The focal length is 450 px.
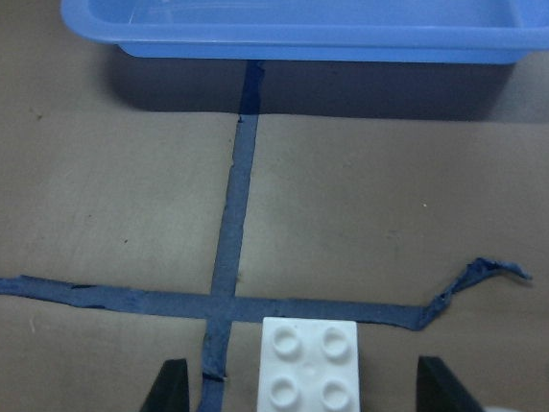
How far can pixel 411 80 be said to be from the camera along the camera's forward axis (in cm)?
23.2

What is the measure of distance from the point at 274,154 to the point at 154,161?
0.058 meters

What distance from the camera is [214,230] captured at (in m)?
0.195

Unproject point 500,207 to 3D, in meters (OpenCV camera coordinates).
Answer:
(0.097, 0.001, 0.193)

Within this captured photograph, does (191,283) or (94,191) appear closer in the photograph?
(191,283)

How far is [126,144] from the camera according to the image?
0.726 feet

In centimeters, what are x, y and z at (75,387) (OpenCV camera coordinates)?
(-7.4, 6.8, 16.4)

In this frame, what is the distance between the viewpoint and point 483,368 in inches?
6.34

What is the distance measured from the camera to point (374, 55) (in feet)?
0.727

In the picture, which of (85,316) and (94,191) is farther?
(94,191)

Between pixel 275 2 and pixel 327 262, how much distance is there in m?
0.170

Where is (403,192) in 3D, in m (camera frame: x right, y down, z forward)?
(0.057, -0.006, 0.199)

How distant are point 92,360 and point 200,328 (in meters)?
0.042

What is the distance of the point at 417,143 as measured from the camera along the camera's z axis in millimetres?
212

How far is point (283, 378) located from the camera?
0.140 meters

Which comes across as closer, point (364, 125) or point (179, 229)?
point (179, 229)

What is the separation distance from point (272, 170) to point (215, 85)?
0.206 ft

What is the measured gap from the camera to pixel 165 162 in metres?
0.214

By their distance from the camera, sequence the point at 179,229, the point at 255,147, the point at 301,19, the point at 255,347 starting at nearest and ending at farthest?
1. the point at 255,347
2. the point at 179,229
3. the point at 255,147
4. the point at 301,19

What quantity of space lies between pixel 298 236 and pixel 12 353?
0.403ft

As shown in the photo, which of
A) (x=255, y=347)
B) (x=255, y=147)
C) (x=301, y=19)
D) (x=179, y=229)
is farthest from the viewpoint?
(x=301, y=19)

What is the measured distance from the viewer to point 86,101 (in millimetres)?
237

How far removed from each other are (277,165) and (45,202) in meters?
0.110
